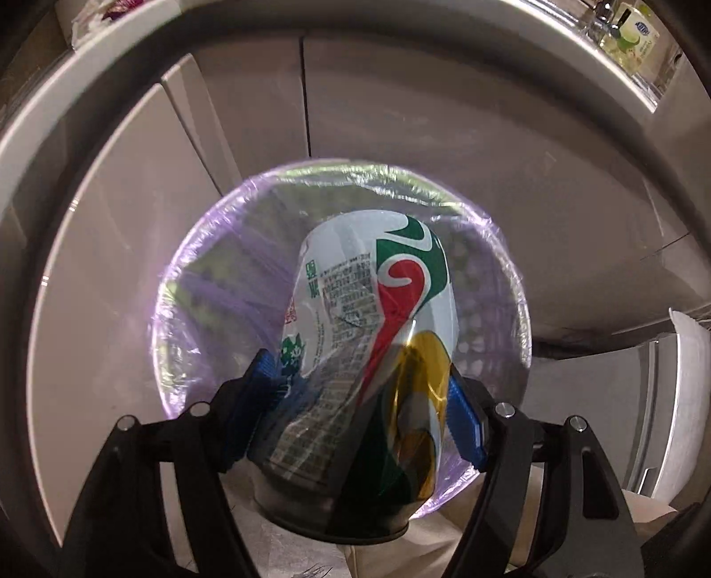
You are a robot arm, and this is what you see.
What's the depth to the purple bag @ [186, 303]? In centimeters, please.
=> 17
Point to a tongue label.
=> No tongue label visible
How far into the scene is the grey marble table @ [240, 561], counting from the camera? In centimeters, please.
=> Not found
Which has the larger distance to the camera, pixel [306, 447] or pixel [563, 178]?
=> pixel [563, 178]
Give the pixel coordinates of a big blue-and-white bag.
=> Big blue-and-white bag not found
